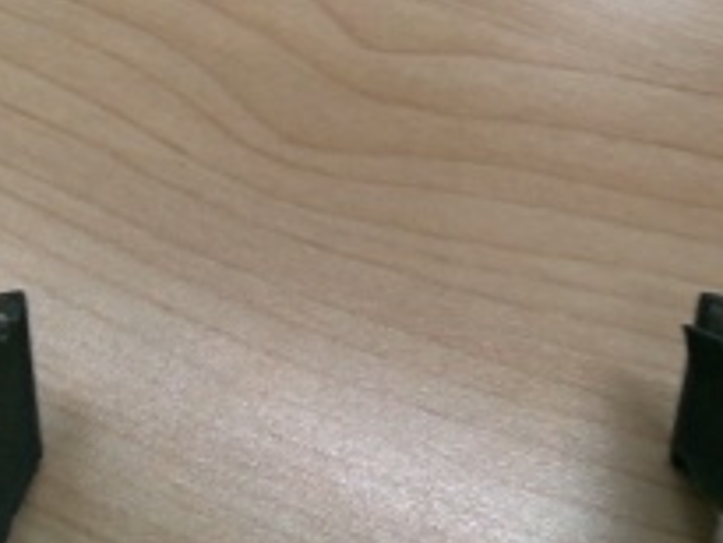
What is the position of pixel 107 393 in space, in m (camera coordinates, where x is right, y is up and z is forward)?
(-0.035, -0.017, 0.103)

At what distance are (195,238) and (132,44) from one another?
0.043 metres

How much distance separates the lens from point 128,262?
0.369ft

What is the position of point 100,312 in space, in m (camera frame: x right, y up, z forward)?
(-0.038, -0.006, 0.108)

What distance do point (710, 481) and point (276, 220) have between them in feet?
0.222

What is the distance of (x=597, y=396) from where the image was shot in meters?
0.109

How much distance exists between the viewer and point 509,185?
125 mm

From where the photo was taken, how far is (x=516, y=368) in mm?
110

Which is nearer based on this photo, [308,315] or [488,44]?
[308,315]

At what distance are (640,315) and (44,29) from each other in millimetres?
112

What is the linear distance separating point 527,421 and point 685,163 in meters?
0.053

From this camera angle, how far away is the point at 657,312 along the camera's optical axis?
0.379ft

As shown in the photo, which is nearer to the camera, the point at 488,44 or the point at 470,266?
the point at 470,266

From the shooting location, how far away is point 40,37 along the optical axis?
13.4 centimetres

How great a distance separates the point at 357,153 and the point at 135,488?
63 millimetres

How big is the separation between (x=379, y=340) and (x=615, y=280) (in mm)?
37

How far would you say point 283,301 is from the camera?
11.2cm

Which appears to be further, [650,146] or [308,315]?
[650,146]

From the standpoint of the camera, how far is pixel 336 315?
11.1 centimetres

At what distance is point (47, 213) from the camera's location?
4.55 inches

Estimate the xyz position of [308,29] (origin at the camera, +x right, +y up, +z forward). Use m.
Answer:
(-0.010, 0.044, 0.139)
